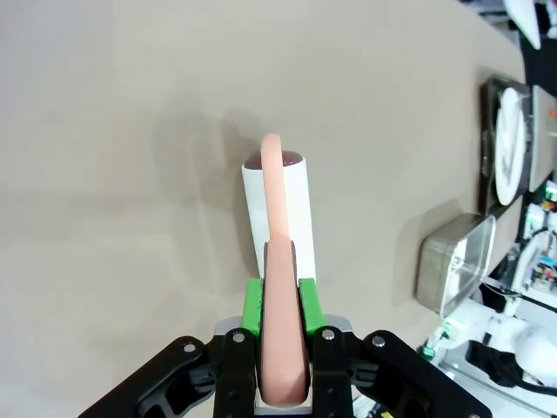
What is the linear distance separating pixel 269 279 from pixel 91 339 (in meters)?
0.152

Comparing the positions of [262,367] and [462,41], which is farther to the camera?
[462,41]

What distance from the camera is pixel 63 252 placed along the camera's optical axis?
0.168 meters

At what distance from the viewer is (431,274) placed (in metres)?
0.390

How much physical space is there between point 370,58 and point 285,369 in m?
0.287

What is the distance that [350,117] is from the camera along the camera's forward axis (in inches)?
10.97

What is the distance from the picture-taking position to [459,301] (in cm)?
42.8

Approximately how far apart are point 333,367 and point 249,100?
18.7 centimetres

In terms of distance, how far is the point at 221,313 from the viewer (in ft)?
0.811

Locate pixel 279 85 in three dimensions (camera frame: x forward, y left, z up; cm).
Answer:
(23.0, -0.2, 9.8)

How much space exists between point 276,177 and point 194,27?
120mm

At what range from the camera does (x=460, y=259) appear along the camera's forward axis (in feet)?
1.659

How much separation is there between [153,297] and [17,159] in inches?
5.23

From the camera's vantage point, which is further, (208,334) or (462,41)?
(462,41)

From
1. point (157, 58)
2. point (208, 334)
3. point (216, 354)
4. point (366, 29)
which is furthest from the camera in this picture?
point (366, 29)

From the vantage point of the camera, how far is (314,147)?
26.3 cm

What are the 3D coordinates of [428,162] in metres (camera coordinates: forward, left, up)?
(0.377, -0.197, 0.067)

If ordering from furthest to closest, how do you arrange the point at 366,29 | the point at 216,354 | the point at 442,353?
the point at 442,353 → the point at 366,29 → the point at 216,354

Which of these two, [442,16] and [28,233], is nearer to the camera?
[28,233]

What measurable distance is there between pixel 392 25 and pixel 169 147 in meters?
0.270

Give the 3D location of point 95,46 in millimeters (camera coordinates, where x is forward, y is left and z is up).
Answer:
(150, 110, 101)

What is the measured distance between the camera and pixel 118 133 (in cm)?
17.4

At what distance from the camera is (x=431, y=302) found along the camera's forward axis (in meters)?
0.397
